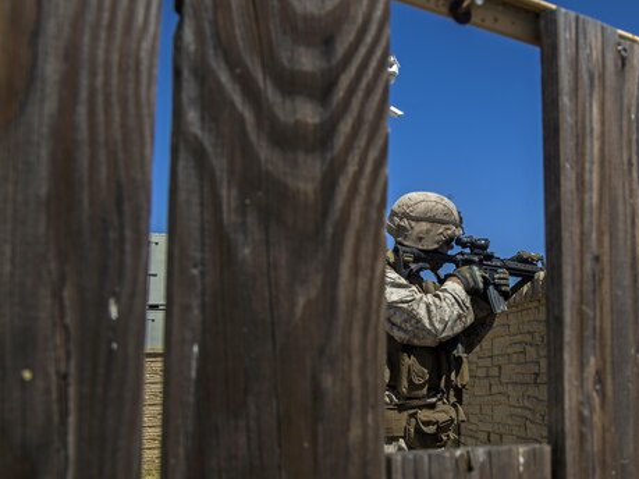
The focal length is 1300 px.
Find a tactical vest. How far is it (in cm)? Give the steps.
Pixel: (425, 390)
Endpoints: (422, 449), (428, 281)
Apparent span = √((428 - 422)² + (449 - 281)²) = 168 px
True span ≈ 58.9 cm
Distance from the camera = focal length × true span / apparent span = 1300 × 58.9 / 168 = 455.8 cm
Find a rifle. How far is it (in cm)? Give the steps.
Pixel: (475, 258)
Endpoints: (393, 254), (542, 270)
Apparent span = √((542 - 393)² + (270 - 254)²) = 150 px
True span ≈ 55.6 cm
Distance from the camera = focal length × true span / apparent span = 1300 × 55.6 / 150 = 481.9 cm
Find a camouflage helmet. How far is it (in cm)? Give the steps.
Pixel: (423, 220)
Endpoints: (387, 219), (461, 223)
Apparent span = √((461 - 387)² + (223 - 219)²) = 74 px
True span ≈ 27.0 cm
Distance from the camera = focal length × true span / apparent span = 1300 × 27.0 / 74 = 474.3 cm
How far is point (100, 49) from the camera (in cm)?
221.8
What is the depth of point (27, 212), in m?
2.184
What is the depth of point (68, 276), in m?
2.191
